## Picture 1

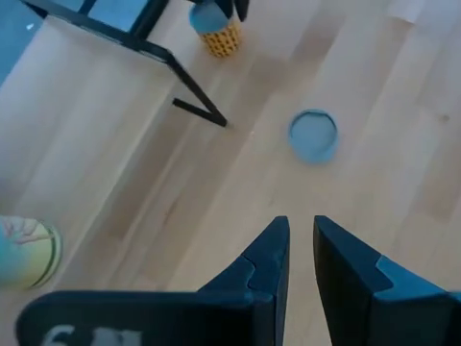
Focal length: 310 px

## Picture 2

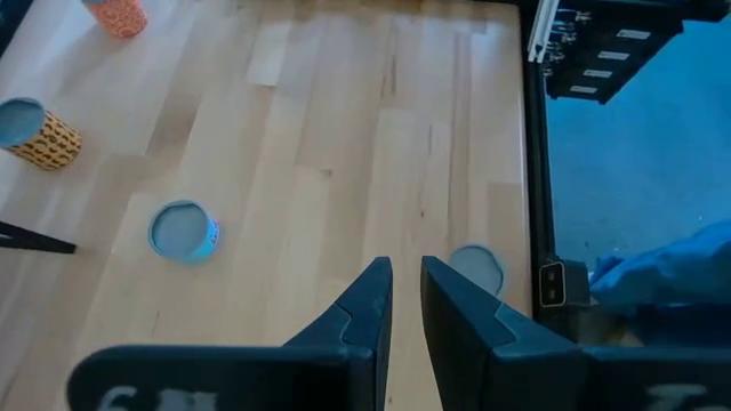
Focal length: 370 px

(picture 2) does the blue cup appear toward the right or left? left
